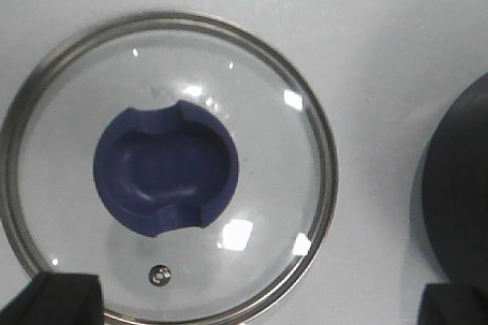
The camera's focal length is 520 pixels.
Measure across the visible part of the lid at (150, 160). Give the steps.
Physical span ~ 17.5 cm
Opposite edges: (31, 75), (304, 271)
Apparent span = sqrt((304 - 31)**2 + (271 - 75)**2) = 336 px
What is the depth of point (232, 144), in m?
0.225
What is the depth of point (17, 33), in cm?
27.6
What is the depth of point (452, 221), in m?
0.250
